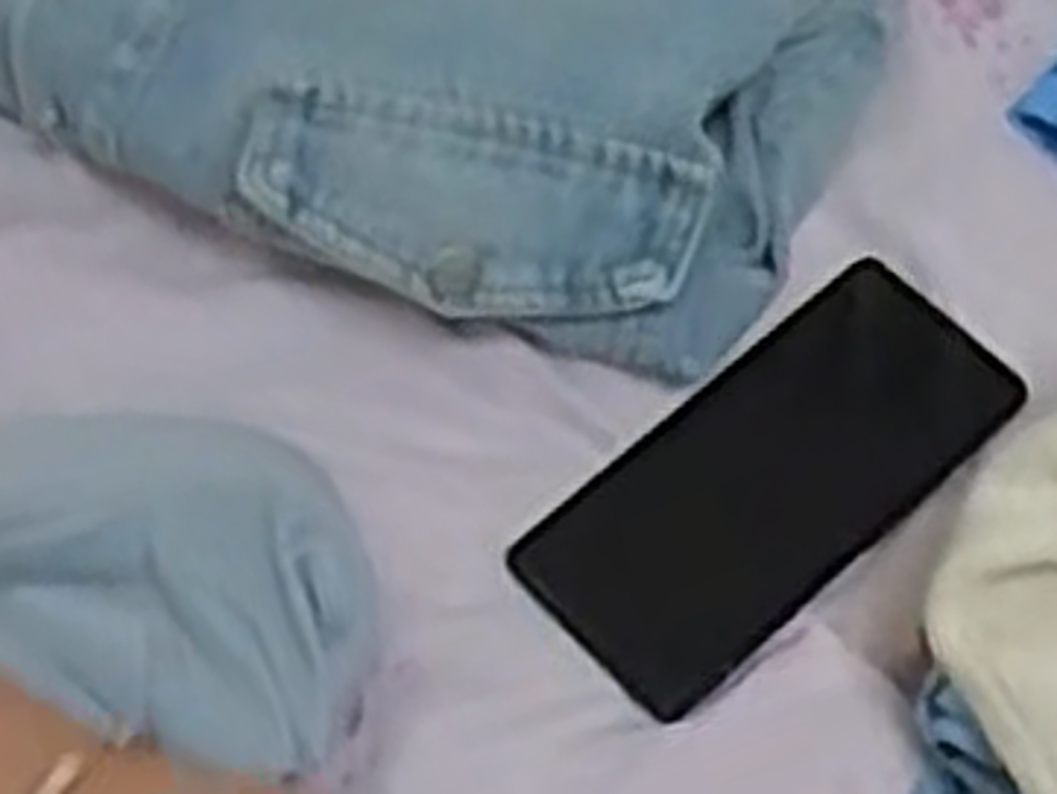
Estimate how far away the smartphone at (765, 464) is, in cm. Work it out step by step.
Edge pixels: (581, 649), (946, 313)
Physical span across the view: about 15.8 cm
Span in pixels = sqrt((946 - 581)^2 + (649 - 313)^2) = 496 px
Focal length: about 2090 px
Distance from the camera = focal length * physical span / span in pixels = 2090 * 15.8 / 496 = 66.6 cm
